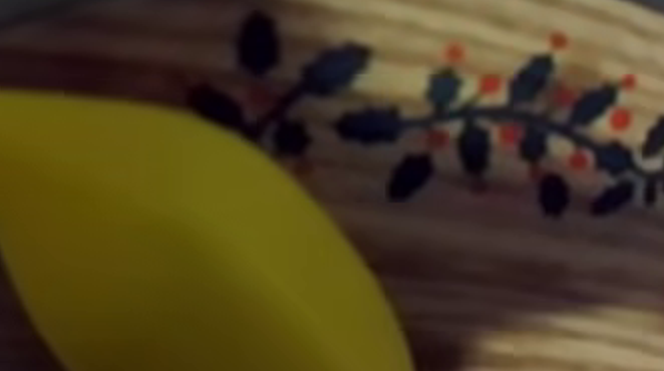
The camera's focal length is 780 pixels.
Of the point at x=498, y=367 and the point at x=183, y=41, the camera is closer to the point at x=183, y=41.
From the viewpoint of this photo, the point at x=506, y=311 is 91 mm away.
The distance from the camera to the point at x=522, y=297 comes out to 90 mm.
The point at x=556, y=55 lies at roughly 76 mm from the camera.
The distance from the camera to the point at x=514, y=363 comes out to 95 mm.
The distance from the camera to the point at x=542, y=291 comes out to 91 mm.
